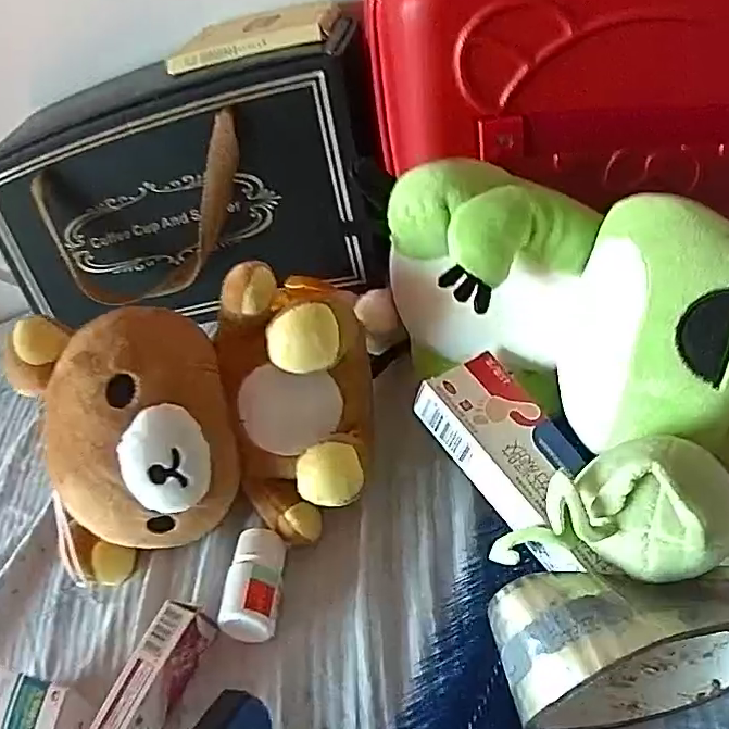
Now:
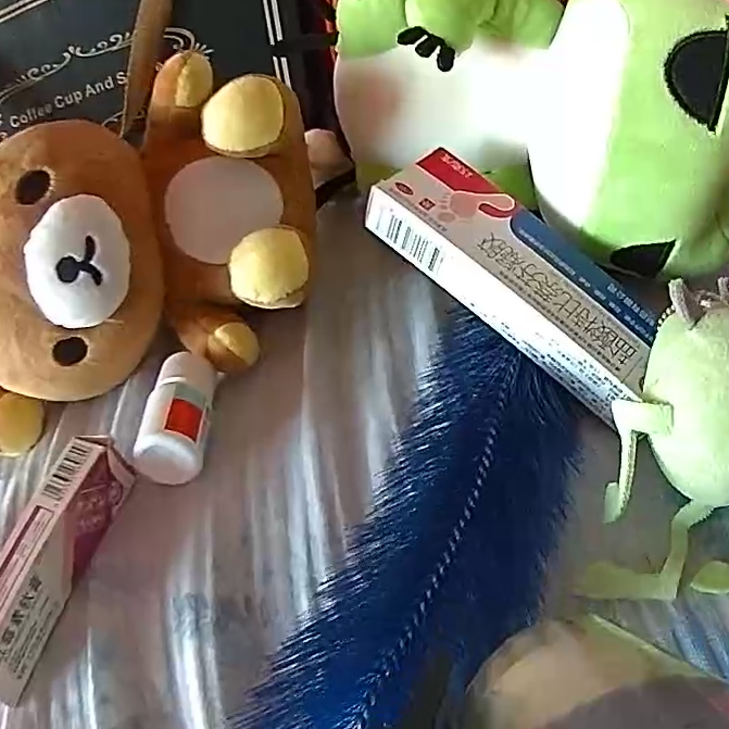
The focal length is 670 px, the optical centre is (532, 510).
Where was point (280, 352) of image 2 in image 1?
[340, 527]
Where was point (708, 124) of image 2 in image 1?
[713, 381]
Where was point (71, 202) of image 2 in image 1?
[155, 411]
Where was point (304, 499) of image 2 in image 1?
[356, 668]
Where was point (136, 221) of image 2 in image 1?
[213, 420]
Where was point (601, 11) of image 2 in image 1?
[624, 258]
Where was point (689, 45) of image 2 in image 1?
[700, 305]
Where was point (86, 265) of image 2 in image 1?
[173, 472]
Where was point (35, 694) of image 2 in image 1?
out of view
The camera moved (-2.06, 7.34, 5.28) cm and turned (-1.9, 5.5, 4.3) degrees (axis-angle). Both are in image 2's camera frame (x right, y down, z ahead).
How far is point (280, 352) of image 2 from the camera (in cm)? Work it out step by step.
Same point in image 1: (340, 527)
Lens distortion: too large to triangulate
Estimated depth ≈ 26.6 cm
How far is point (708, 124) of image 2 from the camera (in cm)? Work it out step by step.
Same point in image 1: (713, 381)
Lens distortion: too large to triangulate
Estimated depth ≈ 20.3 cm
